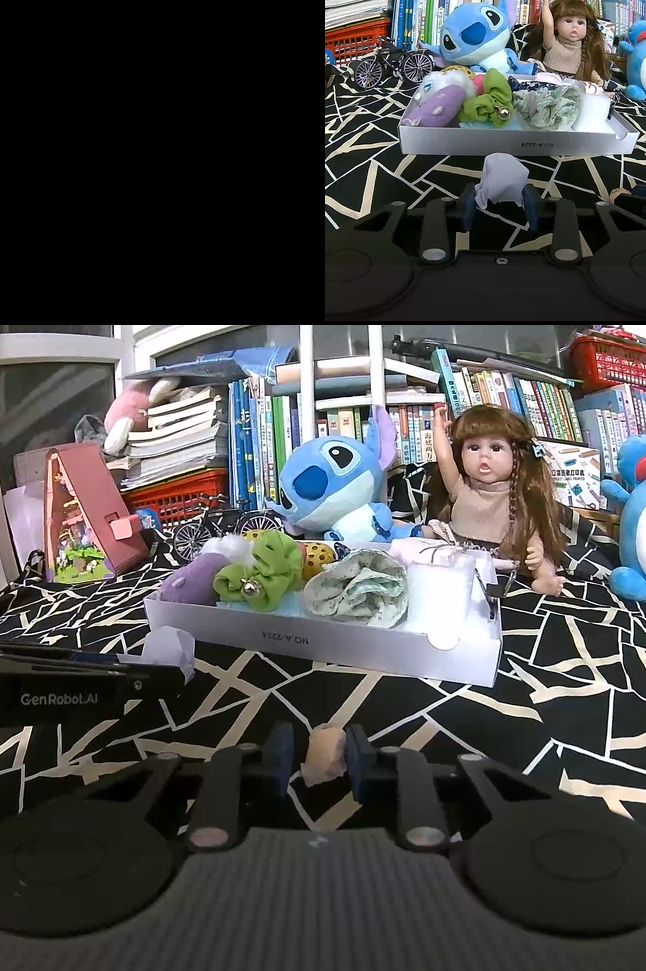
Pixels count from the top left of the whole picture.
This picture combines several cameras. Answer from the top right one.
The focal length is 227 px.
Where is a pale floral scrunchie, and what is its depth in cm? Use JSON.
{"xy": [548, 108], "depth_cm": 27.9}
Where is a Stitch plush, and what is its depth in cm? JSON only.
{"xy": [476, 35], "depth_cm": 37.7}
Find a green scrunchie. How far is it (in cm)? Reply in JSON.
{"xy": [491, 101], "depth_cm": 24.6}
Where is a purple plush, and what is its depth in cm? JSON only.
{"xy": [439, 105], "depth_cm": 22.4}
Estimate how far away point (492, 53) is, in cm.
41.8
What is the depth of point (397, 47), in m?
0.418
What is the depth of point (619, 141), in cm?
25.9
